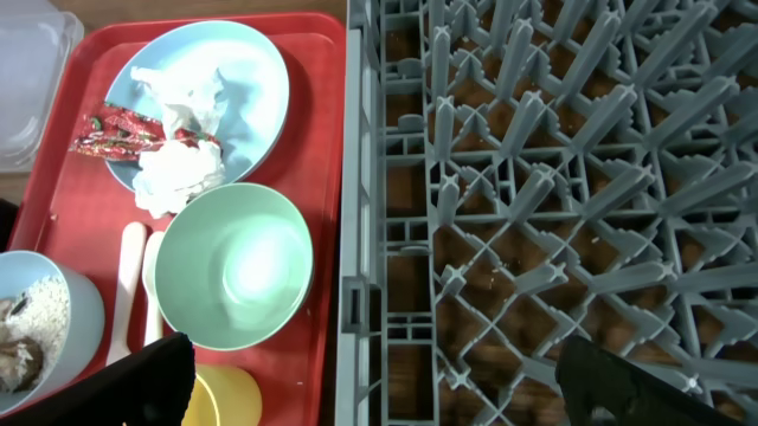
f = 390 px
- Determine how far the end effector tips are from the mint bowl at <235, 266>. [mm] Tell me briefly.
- Looks like 251 millimetres.
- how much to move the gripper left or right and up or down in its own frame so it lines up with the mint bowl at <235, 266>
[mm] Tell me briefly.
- You'd move 117 millimetres to the left and 102 millimetres down.
